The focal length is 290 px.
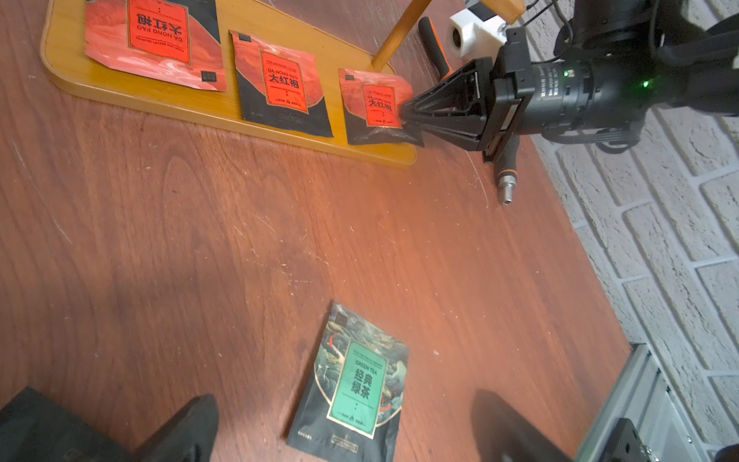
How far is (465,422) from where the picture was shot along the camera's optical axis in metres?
0.251

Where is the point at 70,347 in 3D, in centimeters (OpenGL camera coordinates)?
(-14.4, -5.2, -12.7)

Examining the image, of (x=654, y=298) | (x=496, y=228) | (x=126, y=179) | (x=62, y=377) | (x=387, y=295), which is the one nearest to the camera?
(x=62, y=377)

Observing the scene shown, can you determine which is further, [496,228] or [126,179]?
[496,228]

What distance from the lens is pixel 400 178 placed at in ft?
1.033

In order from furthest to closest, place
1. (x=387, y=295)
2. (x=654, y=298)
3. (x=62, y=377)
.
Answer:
(x=654, y=298)
(x=387, y=295)
(x=62, y=377)

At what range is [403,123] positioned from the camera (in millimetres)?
326

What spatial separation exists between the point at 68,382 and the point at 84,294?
39 millimetres

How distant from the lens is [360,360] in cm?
21.1

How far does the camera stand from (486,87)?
0.275 meters

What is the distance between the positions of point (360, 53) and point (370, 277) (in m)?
0.247

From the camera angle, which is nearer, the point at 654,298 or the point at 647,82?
the point at 647,82

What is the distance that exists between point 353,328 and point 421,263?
103 millimetres

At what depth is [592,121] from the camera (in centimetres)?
28.1

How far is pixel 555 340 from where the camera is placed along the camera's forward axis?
0.384 meters

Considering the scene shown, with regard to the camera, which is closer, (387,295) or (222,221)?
(222,221)

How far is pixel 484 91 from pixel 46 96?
319mm

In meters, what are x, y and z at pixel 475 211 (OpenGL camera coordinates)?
(0.133, 0.022, -0.379)

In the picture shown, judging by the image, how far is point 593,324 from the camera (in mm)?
462

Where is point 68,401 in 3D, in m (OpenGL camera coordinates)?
(-0.139, -0.074, -0.120)

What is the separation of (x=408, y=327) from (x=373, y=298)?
4.0 cm

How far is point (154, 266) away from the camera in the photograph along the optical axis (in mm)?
158

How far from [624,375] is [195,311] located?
59.7cm
